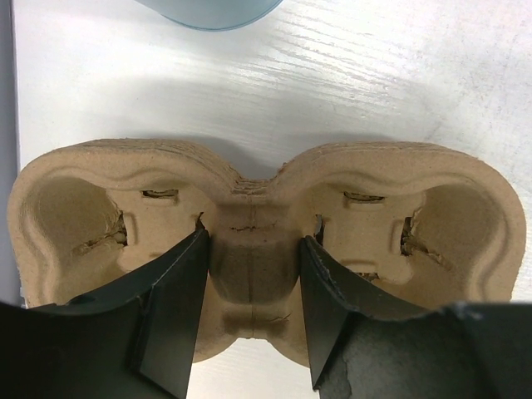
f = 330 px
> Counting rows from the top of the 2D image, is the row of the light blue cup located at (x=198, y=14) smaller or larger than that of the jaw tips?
Smaller
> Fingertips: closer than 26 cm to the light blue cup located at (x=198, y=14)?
Yes
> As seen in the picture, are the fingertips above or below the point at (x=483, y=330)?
Above
